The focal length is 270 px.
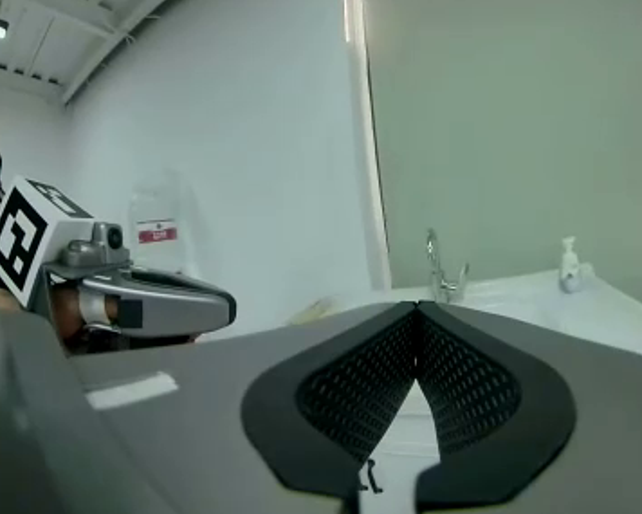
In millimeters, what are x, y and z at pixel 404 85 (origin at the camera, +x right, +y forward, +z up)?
(316, 952, 709)

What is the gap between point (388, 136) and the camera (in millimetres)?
1035

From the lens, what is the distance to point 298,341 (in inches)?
3.39

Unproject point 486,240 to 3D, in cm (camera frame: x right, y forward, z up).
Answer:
(61.7, 92.4, 3.4)

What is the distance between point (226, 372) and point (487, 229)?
106.5 cm

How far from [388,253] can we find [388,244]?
0.038 m

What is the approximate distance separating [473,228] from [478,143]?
341mm

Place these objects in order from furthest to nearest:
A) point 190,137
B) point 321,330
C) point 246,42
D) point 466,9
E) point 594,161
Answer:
point 190,137 > point 246,42 > point 466,9 > point 594,161 > point 321,330

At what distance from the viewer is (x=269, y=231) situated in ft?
4.056

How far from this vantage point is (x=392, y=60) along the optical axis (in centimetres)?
95.5

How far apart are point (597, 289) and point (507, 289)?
28.4 cm

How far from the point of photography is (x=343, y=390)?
0.263ft

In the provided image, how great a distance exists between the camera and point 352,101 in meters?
0.950

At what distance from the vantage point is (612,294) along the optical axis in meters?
0.484

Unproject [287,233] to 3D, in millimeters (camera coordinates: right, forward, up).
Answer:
(-138, 1184, 94)

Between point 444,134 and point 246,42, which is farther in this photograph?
point 246,42

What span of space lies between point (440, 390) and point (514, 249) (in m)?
1.039

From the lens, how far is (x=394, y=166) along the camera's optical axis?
3.447 feet

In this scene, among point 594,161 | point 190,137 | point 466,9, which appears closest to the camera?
point 594,161

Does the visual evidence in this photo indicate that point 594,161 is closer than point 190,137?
Yes

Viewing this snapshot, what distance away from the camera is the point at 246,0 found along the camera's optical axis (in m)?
1.153

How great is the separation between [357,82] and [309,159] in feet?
1.276
